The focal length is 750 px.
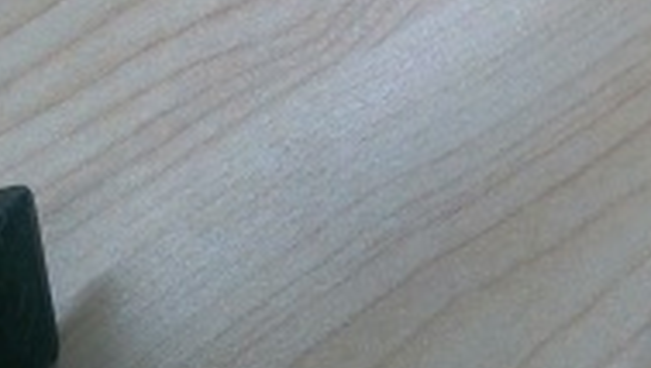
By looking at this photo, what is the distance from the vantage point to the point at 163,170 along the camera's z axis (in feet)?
0.388

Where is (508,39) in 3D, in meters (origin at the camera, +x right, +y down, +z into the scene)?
(0.031, -0.024, 0.126)

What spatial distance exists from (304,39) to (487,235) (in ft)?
0.146

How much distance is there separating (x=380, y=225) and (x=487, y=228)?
1.6 centimetres

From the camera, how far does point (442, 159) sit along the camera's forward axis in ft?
0.387

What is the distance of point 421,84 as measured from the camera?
123mm

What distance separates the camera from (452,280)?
0.364 ft

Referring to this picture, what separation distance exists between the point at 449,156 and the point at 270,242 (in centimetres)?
3.1

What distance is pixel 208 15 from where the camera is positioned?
0.128m

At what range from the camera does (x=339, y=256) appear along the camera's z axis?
113 millimetres

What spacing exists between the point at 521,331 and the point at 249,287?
0.134 feet

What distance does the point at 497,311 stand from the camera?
0.109 m

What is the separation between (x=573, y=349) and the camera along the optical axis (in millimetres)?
107

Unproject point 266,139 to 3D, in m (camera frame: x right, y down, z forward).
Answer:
(-0.009, -0.007, 0.120)

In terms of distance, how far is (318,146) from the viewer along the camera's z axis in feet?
0.391

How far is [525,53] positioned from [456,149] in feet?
0.071

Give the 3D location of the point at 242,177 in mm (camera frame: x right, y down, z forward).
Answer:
(-13, -1, 118)
